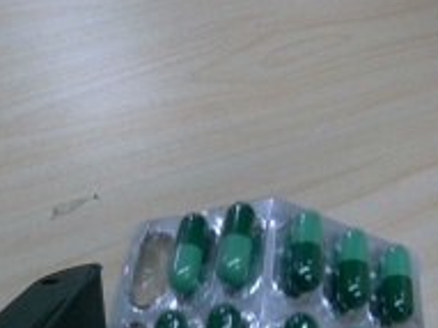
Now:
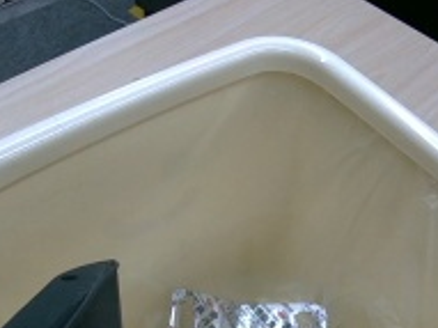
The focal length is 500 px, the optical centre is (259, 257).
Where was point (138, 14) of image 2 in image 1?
out of view
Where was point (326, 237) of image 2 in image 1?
out of view
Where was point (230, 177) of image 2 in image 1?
out of view
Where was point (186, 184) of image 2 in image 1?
out of view
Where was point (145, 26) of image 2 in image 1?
out of view
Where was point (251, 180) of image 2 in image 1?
out of view
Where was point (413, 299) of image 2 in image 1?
out of view
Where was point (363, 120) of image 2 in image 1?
out of view
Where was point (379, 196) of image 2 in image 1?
out of view
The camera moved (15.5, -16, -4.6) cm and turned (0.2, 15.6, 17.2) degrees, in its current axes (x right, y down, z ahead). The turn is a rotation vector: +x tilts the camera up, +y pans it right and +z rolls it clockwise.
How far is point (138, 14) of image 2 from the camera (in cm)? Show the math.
In image 1: out of view, so can't triangulate
Estimated depth ~ 154.0 cm
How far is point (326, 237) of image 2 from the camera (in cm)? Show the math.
In image 1: out of view, so can't triangulate
Estimated depth ~ 22.3 cm
